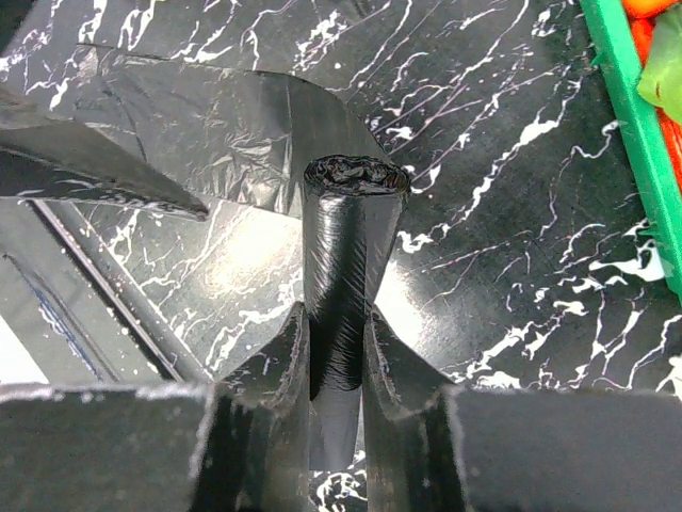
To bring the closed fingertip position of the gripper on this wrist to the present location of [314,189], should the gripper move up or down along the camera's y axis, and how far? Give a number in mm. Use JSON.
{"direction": "up", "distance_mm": 37}

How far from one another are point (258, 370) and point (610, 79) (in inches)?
12.47

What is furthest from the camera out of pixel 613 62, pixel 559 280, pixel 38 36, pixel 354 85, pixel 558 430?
pixel 38 36

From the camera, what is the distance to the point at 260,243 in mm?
383

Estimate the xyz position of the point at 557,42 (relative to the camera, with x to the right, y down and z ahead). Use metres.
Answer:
(0.159, -0.163, 0.308)

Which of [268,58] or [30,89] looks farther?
[30,89]

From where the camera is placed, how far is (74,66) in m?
0.430

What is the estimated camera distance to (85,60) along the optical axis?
425 millimetres

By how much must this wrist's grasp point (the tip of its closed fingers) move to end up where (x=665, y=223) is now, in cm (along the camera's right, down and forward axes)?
(19.2, -4.1, 9.6)

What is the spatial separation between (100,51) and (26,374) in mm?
362

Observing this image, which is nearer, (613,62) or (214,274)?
(613,62)

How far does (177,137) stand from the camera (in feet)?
1.314

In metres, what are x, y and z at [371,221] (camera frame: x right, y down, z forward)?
(0.006, -0.010, 0.102)

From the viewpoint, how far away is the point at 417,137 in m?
0.340

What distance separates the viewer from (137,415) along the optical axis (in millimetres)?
33

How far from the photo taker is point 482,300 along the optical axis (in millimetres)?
333

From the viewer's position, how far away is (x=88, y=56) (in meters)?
0.424

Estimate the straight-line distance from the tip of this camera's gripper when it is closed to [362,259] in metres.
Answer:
0.046

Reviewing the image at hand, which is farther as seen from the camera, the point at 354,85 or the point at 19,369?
the point at 19,369

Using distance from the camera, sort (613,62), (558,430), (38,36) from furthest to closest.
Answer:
(38,36), (613,62), (558,430)

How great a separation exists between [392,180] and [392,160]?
24.9cm

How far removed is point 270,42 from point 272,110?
6.0 cm

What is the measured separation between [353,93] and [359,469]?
1.077ft

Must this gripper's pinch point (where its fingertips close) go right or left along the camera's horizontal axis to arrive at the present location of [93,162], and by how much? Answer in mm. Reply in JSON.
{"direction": "left", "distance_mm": 70}

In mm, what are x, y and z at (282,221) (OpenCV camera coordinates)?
(-56, -35, 376)

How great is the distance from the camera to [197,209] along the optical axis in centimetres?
15.0

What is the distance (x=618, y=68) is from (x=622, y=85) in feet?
0.034
